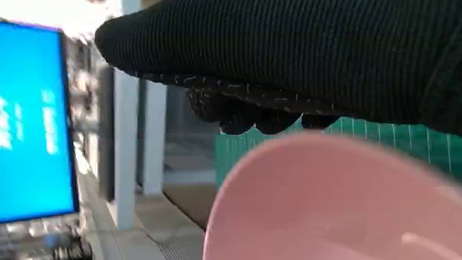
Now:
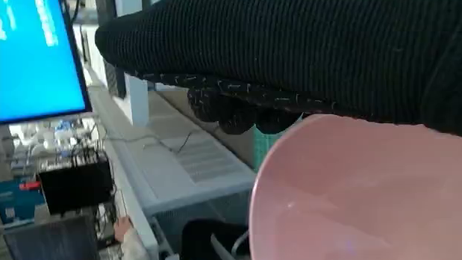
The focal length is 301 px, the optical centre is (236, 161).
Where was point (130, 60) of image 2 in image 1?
on the gripper
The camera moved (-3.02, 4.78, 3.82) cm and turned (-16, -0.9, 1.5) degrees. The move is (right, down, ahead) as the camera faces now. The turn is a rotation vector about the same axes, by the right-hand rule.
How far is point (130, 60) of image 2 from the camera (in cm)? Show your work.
Same point in image 1: it moves with the camera, so can't triangulate
Estimated depth ≈ 8.1 cm
